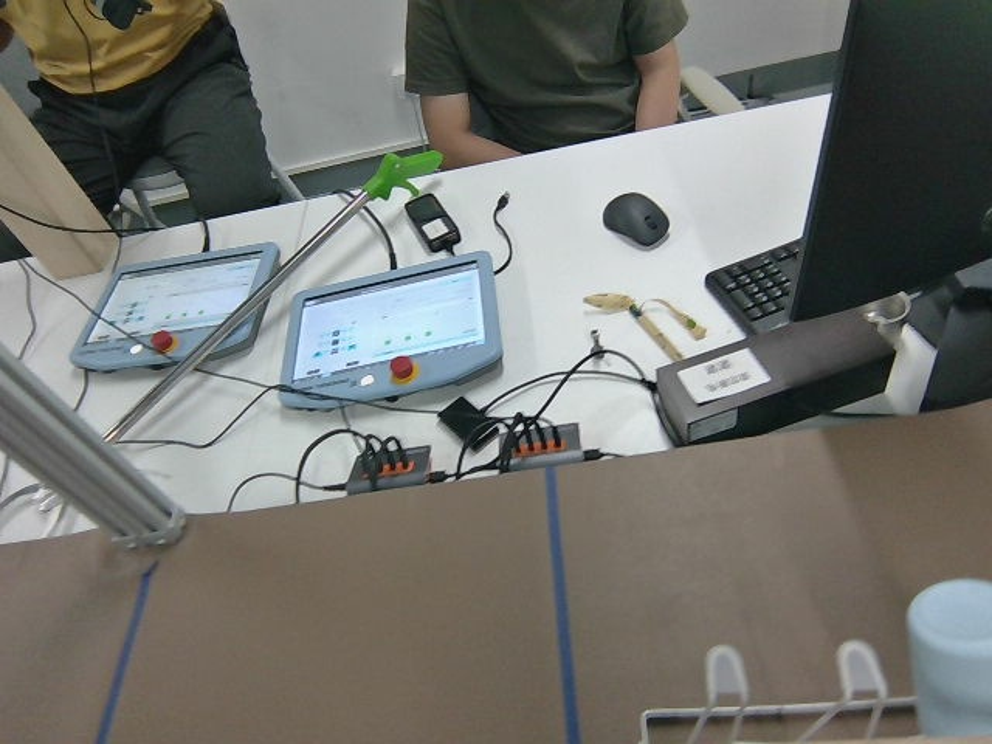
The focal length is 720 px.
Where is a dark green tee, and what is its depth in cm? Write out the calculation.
Position in the image: (549, 68)
Edge pixels: (406, 75), (637, 75)
Span in pixels = 637 - 406 = 231 px
Real span ≈ 43.5 cm
Depth = focal length × real span / span in pixels = 720 × 43.5 / 231 = 135.6 cm
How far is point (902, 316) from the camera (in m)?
0.757
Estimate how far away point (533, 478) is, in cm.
67.2
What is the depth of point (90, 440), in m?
0.604
